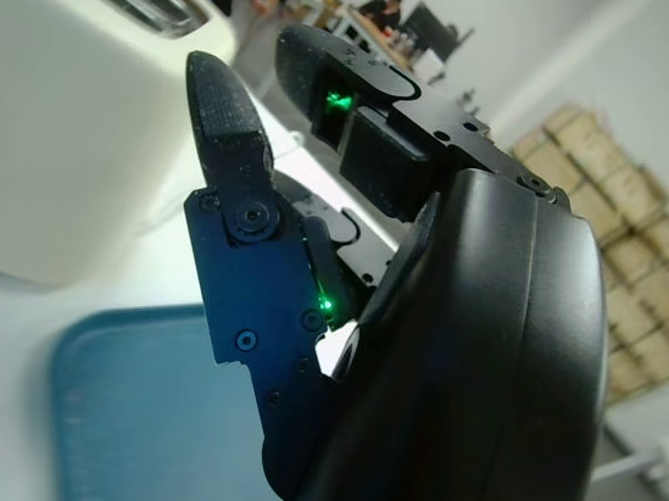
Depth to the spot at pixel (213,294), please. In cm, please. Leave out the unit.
7.4
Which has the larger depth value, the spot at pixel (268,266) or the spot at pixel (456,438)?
spot at pixel (268,266)
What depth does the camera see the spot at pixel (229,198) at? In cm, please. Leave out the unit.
7.8
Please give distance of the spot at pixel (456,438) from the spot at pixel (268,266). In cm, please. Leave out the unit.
4.6
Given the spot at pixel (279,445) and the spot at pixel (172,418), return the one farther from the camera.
spot at pixel (172,418)
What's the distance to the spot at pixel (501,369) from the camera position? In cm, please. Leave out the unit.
5.3
